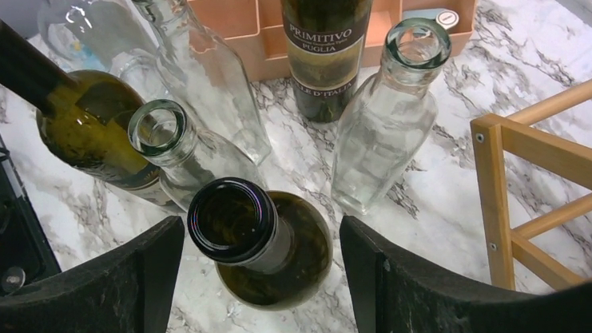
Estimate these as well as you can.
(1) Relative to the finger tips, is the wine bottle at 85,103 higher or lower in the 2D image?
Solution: Higher.
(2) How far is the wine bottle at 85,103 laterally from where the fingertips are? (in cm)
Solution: 11.9 cm left.
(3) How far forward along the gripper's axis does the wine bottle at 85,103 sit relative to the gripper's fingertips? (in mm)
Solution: 103 mm.
